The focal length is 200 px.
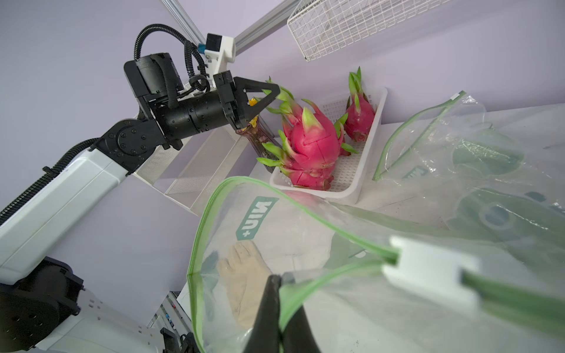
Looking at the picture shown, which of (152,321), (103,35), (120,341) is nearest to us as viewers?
(120,341)

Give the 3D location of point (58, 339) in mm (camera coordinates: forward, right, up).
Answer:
(277, -309, -218)

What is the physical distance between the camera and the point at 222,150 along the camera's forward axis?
2.611 feet

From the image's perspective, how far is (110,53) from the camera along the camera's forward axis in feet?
1.883

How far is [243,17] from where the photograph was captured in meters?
0.579

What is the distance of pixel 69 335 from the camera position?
11.22 inches

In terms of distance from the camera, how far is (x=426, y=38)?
1.398 feet

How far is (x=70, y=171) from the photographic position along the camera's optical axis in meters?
0.257

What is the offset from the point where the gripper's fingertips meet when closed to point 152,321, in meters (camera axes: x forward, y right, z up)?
(0.593, -0.441, -0.433)

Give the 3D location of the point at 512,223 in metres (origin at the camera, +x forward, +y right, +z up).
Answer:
(0.326, 0.385, -0.078)

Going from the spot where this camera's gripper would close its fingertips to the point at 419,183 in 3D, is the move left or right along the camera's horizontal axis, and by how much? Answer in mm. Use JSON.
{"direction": "right", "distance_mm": 317}

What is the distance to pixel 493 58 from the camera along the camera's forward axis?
0.400 meters

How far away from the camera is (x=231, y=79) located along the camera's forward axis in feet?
0.996

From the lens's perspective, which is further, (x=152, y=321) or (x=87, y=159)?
(x=152, y=321)

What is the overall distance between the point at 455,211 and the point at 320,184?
27.6cm

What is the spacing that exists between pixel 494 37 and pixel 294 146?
428mm

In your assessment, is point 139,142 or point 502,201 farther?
point 502,201

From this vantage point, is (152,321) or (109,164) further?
(152,321)

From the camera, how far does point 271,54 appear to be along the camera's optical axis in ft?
2.104

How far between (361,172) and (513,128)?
315 millimetres

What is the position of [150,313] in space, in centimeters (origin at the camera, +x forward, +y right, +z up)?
(68.7, -44.8, -45.7)

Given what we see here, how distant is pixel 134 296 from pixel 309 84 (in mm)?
877

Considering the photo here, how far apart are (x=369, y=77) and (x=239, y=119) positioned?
0.419m

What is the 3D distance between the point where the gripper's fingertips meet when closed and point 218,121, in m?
0.288

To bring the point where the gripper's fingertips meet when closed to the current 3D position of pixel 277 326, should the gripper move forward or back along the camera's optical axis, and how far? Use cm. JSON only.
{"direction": "back", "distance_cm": 3.1}

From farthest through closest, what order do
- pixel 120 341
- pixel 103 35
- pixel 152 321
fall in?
pixel 152 321 → pixel 103 35 → pixel 120 341

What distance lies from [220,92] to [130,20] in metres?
0.574
